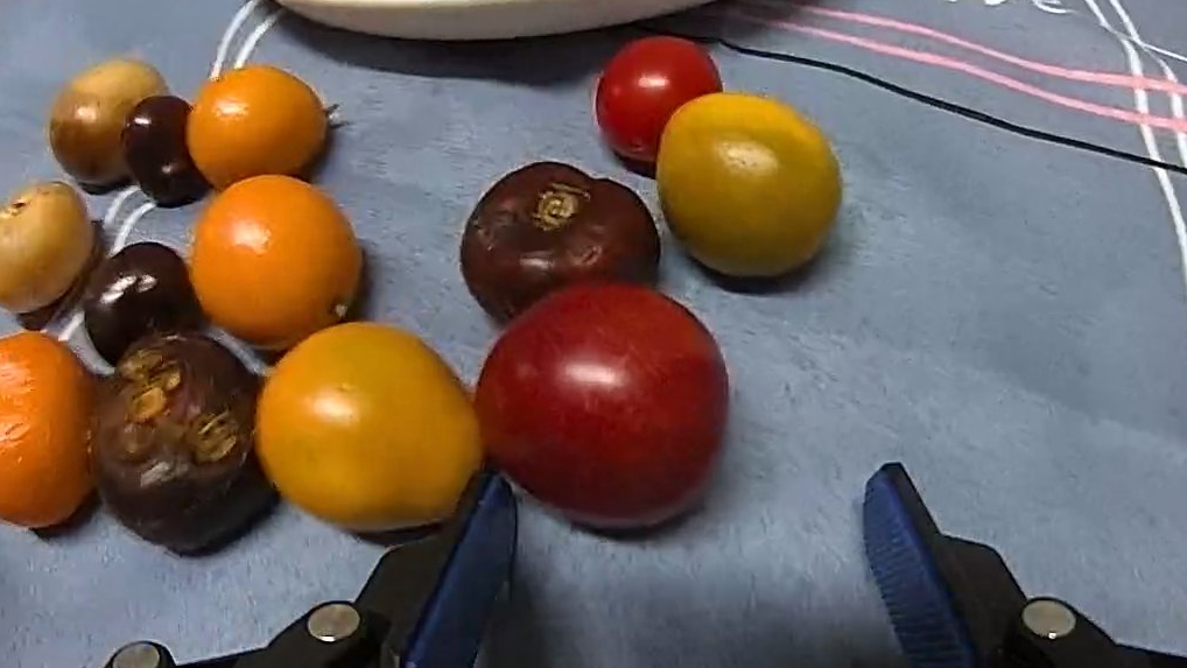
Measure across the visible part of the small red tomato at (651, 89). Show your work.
Actual size ≈ 3.2 cm
Edge pixels: (605, 140), (694, 43)
Size in pixels = √((694 − 605)² + (140 − 43)²) = 132 px
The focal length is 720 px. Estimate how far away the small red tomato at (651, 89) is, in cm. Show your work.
Depth = focal length × actual size / size in pixels = 720 × 3.2 / 132 = 17.5 cm
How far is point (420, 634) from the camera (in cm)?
7.3
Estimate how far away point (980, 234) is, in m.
0.170
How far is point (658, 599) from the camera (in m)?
0.117
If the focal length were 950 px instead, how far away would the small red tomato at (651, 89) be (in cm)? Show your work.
Depth = focal length × actual size / size in pixels = 950 × 3.2 / 132 = 23.0 cm
